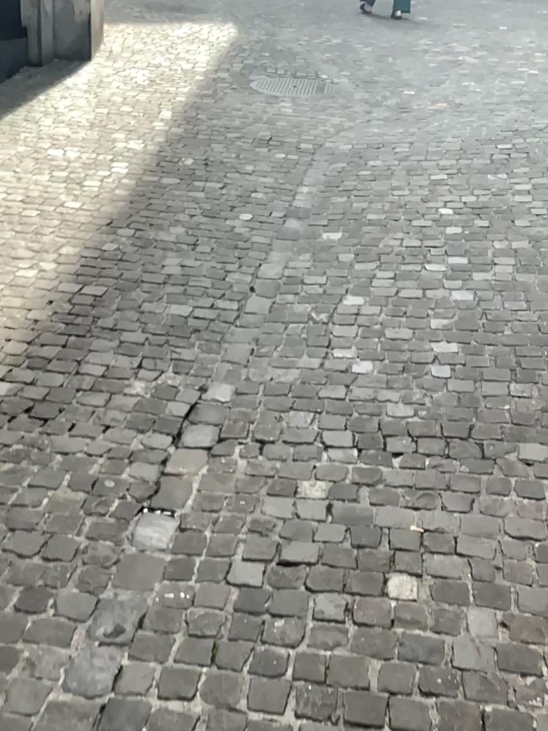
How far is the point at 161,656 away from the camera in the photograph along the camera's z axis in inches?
84.3

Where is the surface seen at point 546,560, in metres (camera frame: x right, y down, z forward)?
(0.69, 0.49, 2.47)

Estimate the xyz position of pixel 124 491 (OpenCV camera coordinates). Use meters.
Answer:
(-0.42, 0.35, 2.74)

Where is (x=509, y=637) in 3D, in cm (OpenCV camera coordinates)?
(53, 62, 221)

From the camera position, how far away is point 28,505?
265 centimetres

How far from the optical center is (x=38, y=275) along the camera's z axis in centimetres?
417

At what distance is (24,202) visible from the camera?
197 inches

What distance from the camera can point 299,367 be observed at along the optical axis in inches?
137

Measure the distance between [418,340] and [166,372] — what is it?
96 centimetres

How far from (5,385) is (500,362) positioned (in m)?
1.72

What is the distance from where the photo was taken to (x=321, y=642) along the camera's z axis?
220cm

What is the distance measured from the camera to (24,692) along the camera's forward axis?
2025 millimetres

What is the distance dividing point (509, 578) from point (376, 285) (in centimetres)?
195

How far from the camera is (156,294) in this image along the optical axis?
4.04 metres

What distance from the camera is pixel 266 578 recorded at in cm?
241
